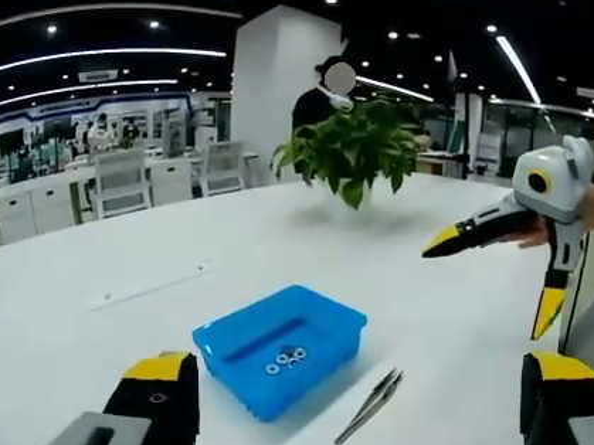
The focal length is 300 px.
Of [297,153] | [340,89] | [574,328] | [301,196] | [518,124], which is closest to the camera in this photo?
[574,328]

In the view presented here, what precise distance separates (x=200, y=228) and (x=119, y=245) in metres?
0.235

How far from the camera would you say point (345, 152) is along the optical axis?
27.22 inches

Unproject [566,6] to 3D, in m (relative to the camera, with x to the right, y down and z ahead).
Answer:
(2.852, -2.561, 1.626)

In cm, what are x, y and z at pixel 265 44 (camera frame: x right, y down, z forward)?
(-48.5, -218.5, 324.9)

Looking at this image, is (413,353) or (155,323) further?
(155,323)

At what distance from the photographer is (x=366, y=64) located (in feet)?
15.288

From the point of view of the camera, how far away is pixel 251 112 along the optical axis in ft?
11.724

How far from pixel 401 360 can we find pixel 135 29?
531.1 centimetres

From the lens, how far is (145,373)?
0.082 meters

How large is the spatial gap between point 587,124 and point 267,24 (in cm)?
572.0

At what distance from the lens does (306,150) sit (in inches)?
31.34

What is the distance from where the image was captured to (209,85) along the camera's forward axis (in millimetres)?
5580

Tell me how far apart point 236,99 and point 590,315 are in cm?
418.5

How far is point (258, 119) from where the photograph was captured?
3.489 metres

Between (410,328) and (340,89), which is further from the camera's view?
(340,89)

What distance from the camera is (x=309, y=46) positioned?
334.2cm

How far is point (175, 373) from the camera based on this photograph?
0.280ft

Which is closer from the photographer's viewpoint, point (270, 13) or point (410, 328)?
point (410, 328)

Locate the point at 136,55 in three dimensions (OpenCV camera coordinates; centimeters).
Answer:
(-309.4, -293.6, 427.9)

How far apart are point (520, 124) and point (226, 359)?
6.132 meters

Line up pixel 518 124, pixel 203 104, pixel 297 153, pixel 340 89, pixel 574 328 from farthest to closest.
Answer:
1. pixel 203 104
2. pixel 518 124
3. pixel 340 89
4. pixel 297 153
5. pixel 574 328

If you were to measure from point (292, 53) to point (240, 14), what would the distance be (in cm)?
119.2
